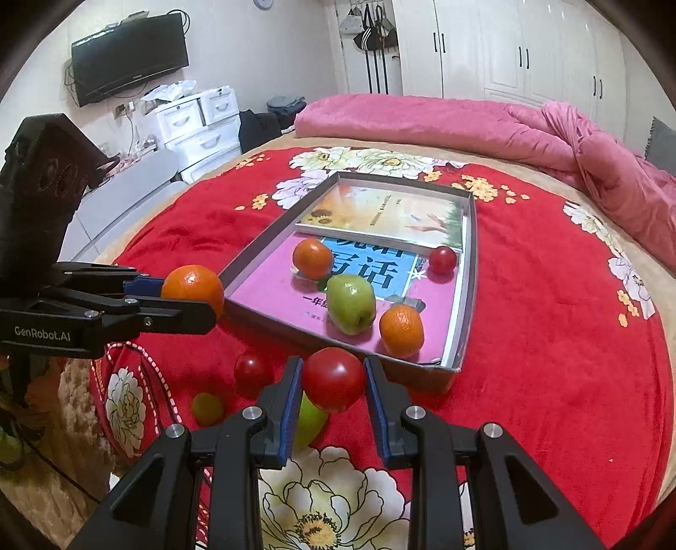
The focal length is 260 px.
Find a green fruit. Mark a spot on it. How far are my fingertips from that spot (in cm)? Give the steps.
Where the fingertips would meet: pixel (337, 367), depth ≈ 12.9 cm
Green fruit: pixel (350, 296), depth ≈ 19.4 cm
Ahead = object depth − fingertip depth = 19.4 − 12.9 = 6.5 cm
Right of the fingertips ≈ 1.1 cm
Down from the fingertips ≈ -3.6 cm
Distance = √(ahead² + right² + down²) = √(6.5² + 1.1² + (-3.6)²) = 7.5 cm
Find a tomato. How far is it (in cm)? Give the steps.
Location: (332, 375)
Edges: (308, 398), (358, 359)
Apparent size = √((358 − 308)² + (398 − 359)²) = 63 px
True size ≈ 2.7 cm
Distance from the camera = focal length × true size ÷ apparent size = 260 × 2.7 ÷ 63 = 11.1 cm
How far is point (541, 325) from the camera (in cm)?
18.6
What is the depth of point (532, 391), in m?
0.15
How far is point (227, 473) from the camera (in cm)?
5.1
